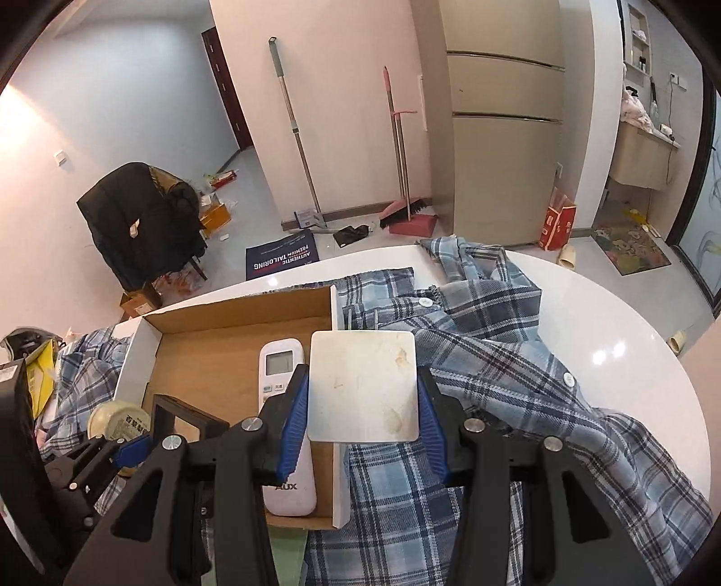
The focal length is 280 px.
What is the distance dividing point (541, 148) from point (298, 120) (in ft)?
3.782

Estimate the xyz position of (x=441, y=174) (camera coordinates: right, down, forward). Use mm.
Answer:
(390, -605, 1185)

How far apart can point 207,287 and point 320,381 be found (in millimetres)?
1666

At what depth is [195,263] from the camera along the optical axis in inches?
57.90

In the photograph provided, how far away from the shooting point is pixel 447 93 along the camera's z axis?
0.768 metres

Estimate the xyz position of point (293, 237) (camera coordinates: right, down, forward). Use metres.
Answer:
(-0.397, -0.381, 1.605)

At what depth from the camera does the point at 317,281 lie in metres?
0.304

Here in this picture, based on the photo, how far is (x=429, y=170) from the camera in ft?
4.563

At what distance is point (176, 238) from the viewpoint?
1131 millimetres

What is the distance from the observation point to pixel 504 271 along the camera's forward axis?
0.732 ft

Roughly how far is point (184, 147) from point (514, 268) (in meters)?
3.238

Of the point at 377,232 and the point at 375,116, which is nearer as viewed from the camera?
the point at 375,116

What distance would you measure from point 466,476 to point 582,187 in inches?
63.88

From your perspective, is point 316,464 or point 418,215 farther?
point 418,215

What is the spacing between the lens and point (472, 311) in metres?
0.218

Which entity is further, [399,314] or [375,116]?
[375,116]

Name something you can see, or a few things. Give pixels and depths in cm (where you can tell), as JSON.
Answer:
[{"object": "shirt", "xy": [473, 383], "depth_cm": 15.8}, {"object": "adapter", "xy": [363, 388], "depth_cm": 10.7}, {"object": "counter", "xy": [608, 342]}]

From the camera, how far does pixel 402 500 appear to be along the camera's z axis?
6.02 inches
